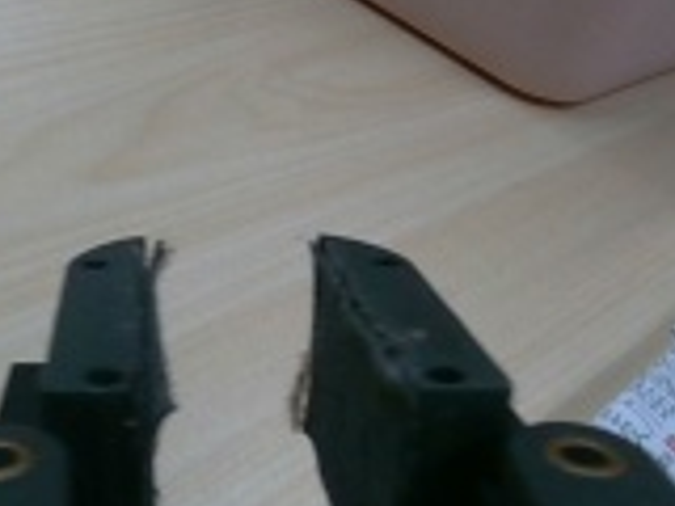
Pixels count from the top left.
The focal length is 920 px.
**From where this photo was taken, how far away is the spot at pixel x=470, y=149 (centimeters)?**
I'd estimate 29 centimetres.

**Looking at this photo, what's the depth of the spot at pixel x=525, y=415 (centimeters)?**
About 20 centimetres from the camera.

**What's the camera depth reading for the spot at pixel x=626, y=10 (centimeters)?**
Close to 30 centimetres.

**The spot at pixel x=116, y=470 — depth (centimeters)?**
7 centimetres from the camera.

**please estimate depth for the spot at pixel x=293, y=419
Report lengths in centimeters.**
18 centimetres, roughly.

